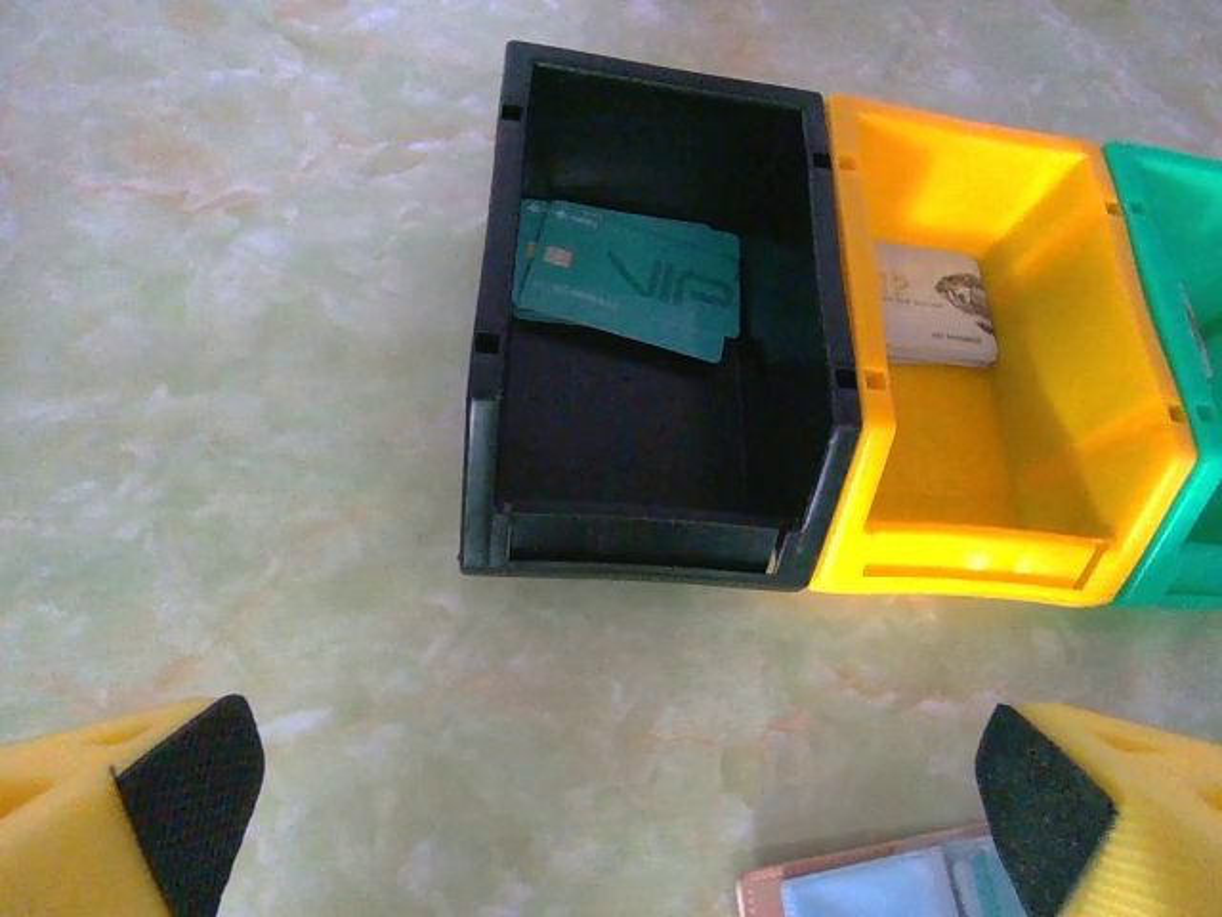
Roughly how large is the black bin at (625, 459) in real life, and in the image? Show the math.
Real size ≈ 18.1 cm
Edge pixels: (655, 577), (681, 74)
Apparent size = √((681 − 655)² + (577 − 74)²) = 504 px
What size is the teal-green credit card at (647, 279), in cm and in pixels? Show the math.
Real size ≈ 8.8 cm
Edge pixels: (534, 253), (737, 300)
Apparent size = √((737 − 534)² + (300 − 253)²) = 208 px
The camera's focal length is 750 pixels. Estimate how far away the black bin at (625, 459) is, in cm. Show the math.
Depth = focal length × real size / apparent size = 750 × 18.1 / 504 = 26.9 cm
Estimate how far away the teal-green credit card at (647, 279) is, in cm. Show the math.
Depth = focal length × real size / apparent size = 750 × 8.8 / 208 = 31.7 cm
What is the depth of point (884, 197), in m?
0.318
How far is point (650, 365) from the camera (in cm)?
31.1
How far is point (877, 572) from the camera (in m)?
0.260
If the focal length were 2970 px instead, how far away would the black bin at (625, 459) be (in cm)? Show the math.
Depth = focal length × real size / apparent size = 2970 × 18.1 / 504 = 106.7 cm
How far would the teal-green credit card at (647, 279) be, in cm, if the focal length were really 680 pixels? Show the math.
Depth = focal length × real size / apparent size = 680 × 8.8 / 208 = 28.8 cm
